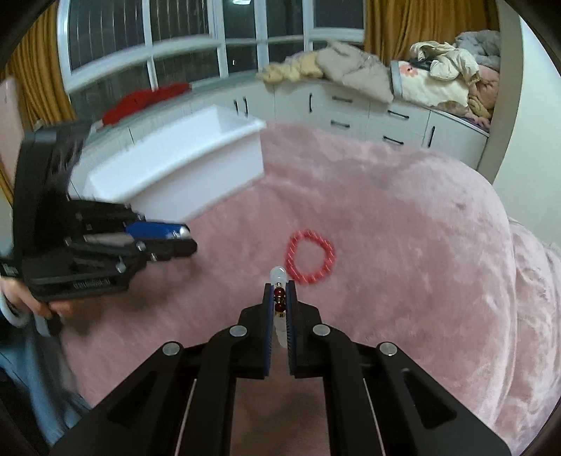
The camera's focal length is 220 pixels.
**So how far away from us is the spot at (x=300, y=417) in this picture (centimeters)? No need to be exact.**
Roughly 12 centimeters.

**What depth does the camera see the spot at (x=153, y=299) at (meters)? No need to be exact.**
Roughly 0.21 meters.

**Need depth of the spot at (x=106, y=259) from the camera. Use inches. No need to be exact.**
Roughly 4 inches.

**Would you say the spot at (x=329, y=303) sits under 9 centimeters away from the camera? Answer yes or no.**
No.

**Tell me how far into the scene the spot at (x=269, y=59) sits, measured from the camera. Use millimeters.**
Roughly 1730 millimeters.

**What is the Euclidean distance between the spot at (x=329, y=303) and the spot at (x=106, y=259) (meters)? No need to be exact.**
Roughly 0.19 meters.

